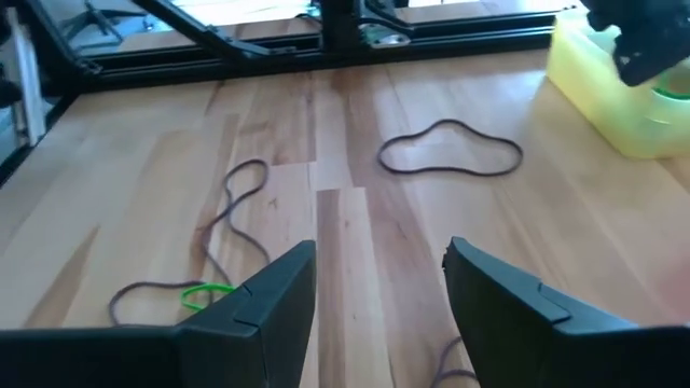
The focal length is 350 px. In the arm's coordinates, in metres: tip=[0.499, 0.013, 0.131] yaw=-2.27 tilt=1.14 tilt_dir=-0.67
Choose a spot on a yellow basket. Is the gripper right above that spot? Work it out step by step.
Yellow basket: at (640, 119)
Spot straight below the gripper: (385, 386)
Error right in the image: about 0.222 m
Error up in the image: about 0.183 m
Image right, in the arm's axes = (cos(yaw), sin(yaw)) = (cos(-2.27), sin(-2.27)) = (-0.644, -0.765)
Image up, in the arm's axes = (-sin(yaw), cos(yaw)) = (0.765, -0.644)
Move = error right * image right + error up * image up = 0.222 * (-0.644, -0.765) + 0.183 * (0.765, -0.644) = (-0.003, -0.288) m
New position = tip + move = (0.499, 0.013) + (-0.003, -0.288) = (0.496, -0.275) m
Distance to move = sqrt((-0.003)^2 + (-0.288)^2) = 0.288 m
Lined up (within 0.02 m)? 0.288 >= 0.02, so no
